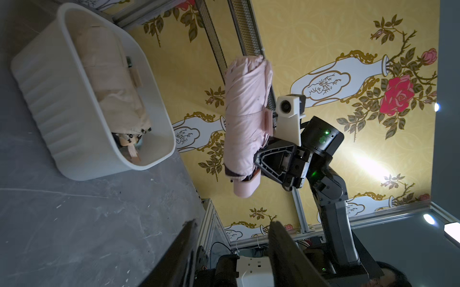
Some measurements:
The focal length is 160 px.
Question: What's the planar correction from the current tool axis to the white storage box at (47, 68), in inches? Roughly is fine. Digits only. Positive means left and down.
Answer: 10, -3

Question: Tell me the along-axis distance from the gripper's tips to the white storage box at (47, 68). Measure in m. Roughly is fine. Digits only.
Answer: 0.18

